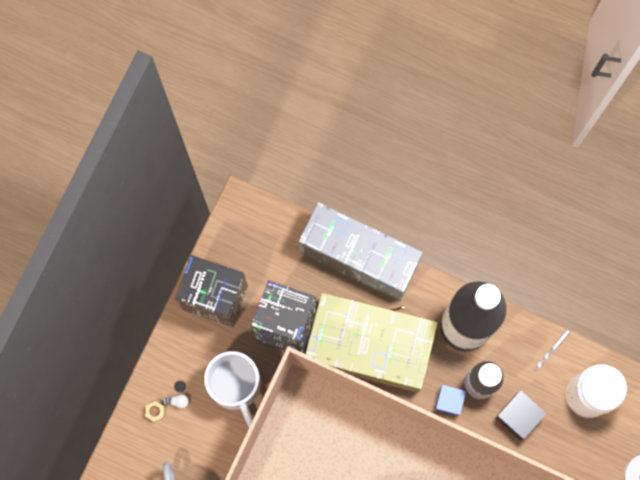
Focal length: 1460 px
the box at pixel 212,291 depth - 2.05 m
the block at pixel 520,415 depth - 2.09 m
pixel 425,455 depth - 2.12 m
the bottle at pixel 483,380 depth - 2.01 m
